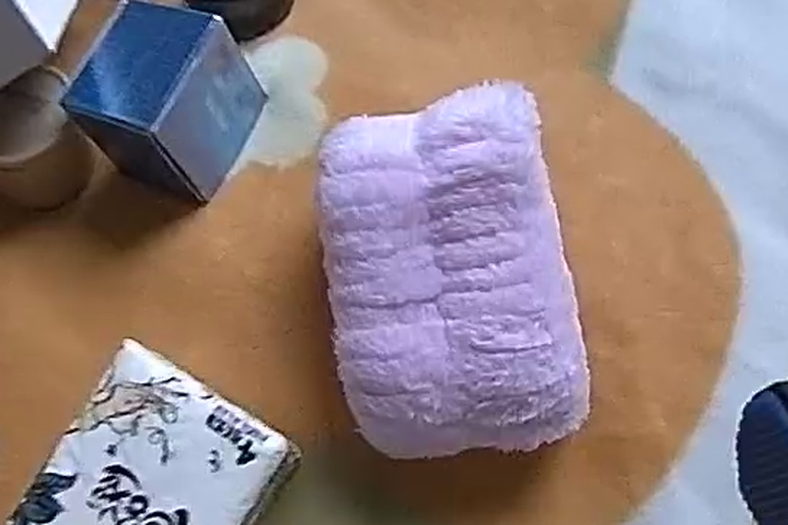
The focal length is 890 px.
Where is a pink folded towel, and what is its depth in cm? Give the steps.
Location: (450, 275)
Opposite edges: (413, 113), (479, 452)
Apparent size = sqrt((479 - 413)^2 + (452 - 113)^2) = 345 px
True size ≈ 7.7 cm
Depth = focal length * true size / apparent size = 890 * 7.7 / 345 = 19.9 cm
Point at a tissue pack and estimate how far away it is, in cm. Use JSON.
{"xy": [140, 496], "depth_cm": 18.3}
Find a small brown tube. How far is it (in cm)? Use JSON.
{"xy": [38, 151], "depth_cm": 22.5}
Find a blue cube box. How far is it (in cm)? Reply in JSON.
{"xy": [162, 94], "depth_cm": 21.3}
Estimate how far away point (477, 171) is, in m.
0.189
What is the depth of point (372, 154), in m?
0.197
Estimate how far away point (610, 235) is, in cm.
21.7
